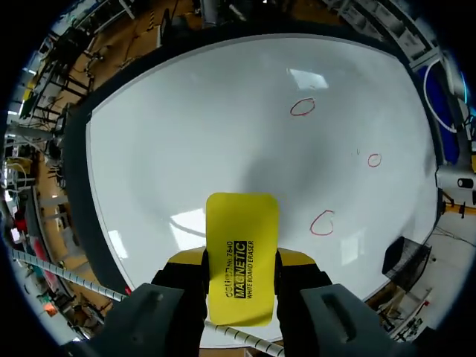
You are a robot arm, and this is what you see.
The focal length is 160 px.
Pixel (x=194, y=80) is zero inches above the table.
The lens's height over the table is seven inches.
